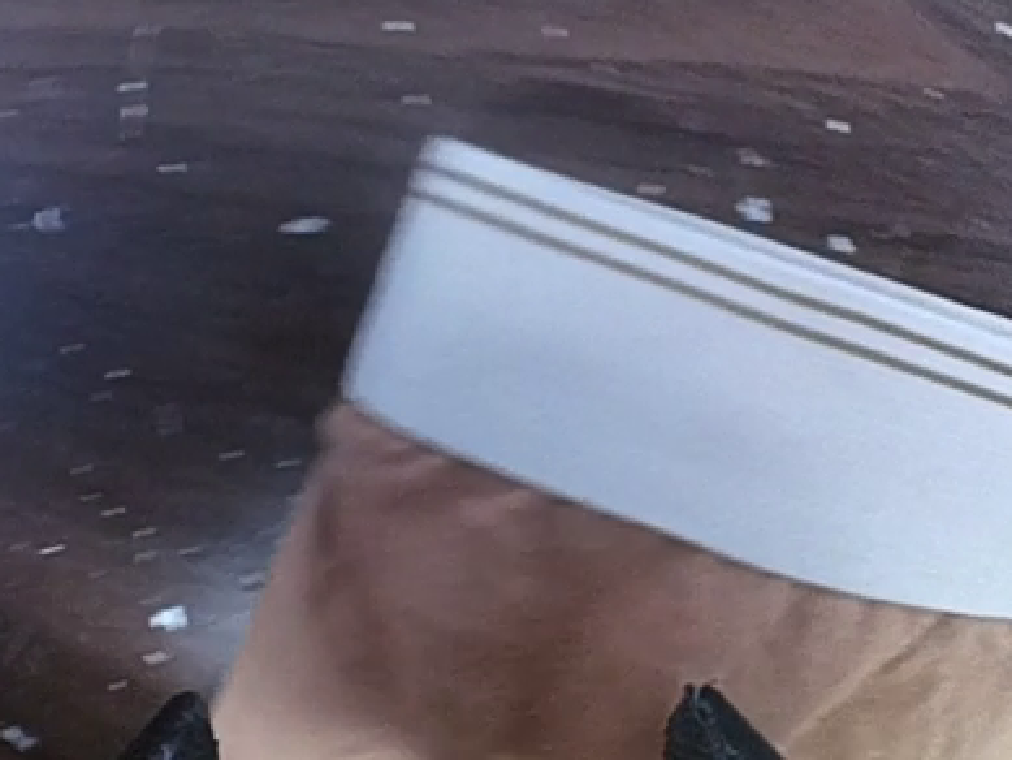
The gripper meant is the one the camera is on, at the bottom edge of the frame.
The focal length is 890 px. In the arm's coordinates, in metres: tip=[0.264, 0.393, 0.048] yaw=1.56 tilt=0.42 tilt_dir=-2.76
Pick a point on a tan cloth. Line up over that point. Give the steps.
Tan cloth: at (472, 649)
Spot straight below the gripper: (474, 636)
Gap right in the picture ≈ 0.000 m
Gap up in the picture ≈ -0.002 m
Picture right, in the arm's axes = (cos(yaw), sin(yaw)) = (cos(1.56), sin(1.56)) = (0.011, 1.000)
Picture up, in the arm's axes = (-sin(yaw), cos(yaw)) = (-1.000, 0.011)
Move = gap right * picture right + gap up * picture up = 0.000 * (0.011, 1.000) + (-0.002) * (-1.000, 0.011) = (0.002, 0.000) m
Goal = tip + move = (0.264, 0.393) + (0.002, 0.000) = (0.266, 0.393) m
Length of the move = sqrt(0.002^2 + 0.000^2) = 0.002 m
Lined up already (within 0.02 m)? 0.002 < 0.02, so yes
